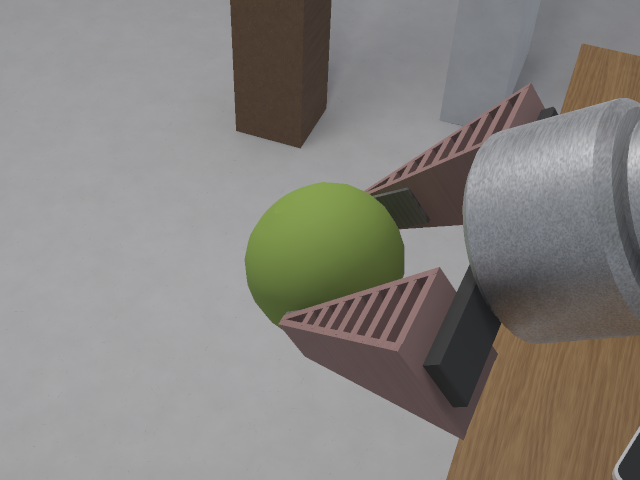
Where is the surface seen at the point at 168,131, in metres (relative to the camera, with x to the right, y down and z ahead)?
(-0.366, -0.262, 2.058)

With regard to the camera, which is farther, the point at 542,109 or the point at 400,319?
the point at 542,109

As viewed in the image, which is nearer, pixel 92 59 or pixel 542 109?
pixel 542 109

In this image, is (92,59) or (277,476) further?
(92,59)

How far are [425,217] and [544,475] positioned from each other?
0.958 ft

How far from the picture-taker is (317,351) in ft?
0.974

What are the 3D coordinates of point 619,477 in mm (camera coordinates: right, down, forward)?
(193, 153, 549)

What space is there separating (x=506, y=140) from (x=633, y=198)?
0.047m

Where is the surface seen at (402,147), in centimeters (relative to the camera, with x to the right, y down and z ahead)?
(19.8, -22.2, 204.4)

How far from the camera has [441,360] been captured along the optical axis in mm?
239

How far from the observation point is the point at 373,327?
0.839ft

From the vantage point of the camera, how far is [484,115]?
325 millimetres

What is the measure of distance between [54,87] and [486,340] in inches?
82.22

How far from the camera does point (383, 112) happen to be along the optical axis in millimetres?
2141

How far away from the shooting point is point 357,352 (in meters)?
0.263

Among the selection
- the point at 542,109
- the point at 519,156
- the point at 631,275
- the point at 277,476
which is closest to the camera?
the point at 631,275

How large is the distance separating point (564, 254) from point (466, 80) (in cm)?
184.6

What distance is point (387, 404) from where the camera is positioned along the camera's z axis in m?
1.525

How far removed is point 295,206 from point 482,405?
32.9cm

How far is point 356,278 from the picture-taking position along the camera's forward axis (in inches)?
12.01

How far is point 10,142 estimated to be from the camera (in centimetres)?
200.9

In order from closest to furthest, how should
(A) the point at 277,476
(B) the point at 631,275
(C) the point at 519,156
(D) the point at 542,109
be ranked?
(B) the point at 631,275, (C) the point at 519,156, (D) the point at 542,109, (A) the point at 277,476

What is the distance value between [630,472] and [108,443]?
42.43 inches
